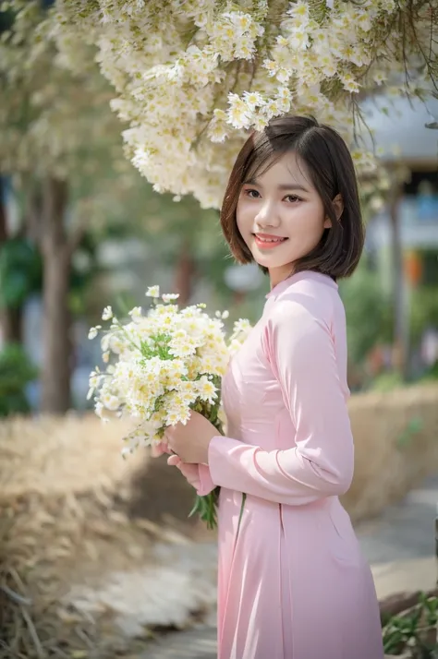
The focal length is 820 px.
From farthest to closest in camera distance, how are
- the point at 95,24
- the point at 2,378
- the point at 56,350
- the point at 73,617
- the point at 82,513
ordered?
the point at 56,350, the point at 2,378, the point at 82,513, the point at 73,617, the point at 95,24

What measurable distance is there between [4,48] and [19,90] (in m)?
2.06

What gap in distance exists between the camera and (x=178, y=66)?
2.30 meters

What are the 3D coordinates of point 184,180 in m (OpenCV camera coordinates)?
(-0.12, -0.50, 2.74)

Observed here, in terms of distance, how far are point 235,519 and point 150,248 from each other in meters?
17.2

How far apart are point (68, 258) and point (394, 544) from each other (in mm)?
5442

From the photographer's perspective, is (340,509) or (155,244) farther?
(155,244)

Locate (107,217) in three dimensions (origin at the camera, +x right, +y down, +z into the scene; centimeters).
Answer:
(-154, -155, 1130)

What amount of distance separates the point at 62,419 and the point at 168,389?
4102mm

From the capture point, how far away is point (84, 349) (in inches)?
1022

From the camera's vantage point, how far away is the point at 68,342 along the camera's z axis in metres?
9.52

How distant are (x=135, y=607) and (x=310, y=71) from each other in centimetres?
271

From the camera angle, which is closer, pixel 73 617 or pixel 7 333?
pixel 73 617

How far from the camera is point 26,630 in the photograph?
3426 millimetres

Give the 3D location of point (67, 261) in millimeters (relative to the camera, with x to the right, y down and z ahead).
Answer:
(-1712, -770, 9266)

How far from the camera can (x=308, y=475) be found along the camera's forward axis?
6.30 ft

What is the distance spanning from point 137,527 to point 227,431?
273 cm

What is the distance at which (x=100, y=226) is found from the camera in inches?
421

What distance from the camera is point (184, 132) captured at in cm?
256

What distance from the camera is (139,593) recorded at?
4.03 meters

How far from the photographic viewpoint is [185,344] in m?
2.18

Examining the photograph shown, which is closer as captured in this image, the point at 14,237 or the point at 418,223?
the point at 14,237

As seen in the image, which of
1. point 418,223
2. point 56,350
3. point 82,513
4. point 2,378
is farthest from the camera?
point 418,223
